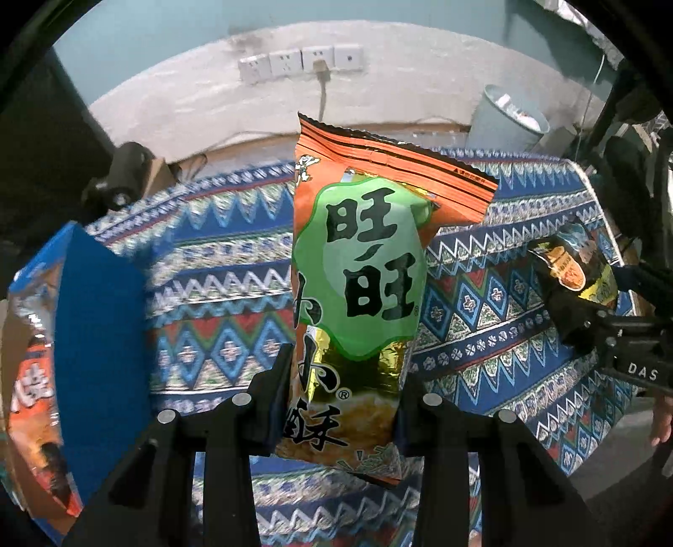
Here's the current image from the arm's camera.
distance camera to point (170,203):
0.235 metres
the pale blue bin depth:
0.490 metres
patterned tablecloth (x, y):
(218,269)
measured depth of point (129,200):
0.543 metres
